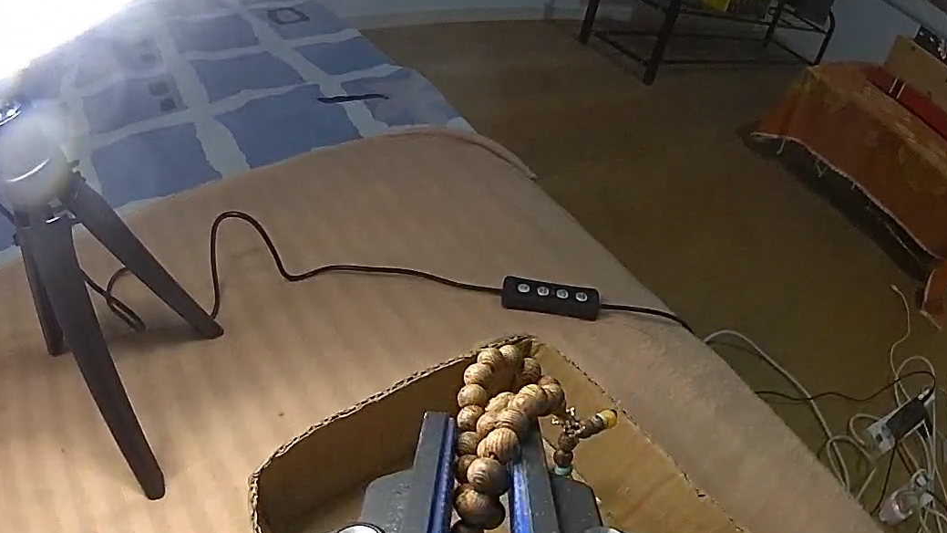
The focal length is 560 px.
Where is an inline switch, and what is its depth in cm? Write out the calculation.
Pixel: (539, 293)
Endpoints: (501, 291), (602, 305)
Span in pixels = sqrt((602 - 501)**2 + (305 - 291)**2) = 102 px
Physical span ~ 7.2 cm
Distance from the camera = focal length * physical span / span in pixels = 560 * 7.2 / 102 = 39.5 cm
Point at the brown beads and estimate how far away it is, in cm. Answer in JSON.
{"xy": [489, 446], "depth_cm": 10.7}
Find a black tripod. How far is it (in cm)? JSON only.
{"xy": [85, 315], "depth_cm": 20.8}
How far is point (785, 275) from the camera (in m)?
1.03
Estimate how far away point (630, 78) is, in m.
1.60
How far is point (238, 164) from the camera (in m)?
0.47
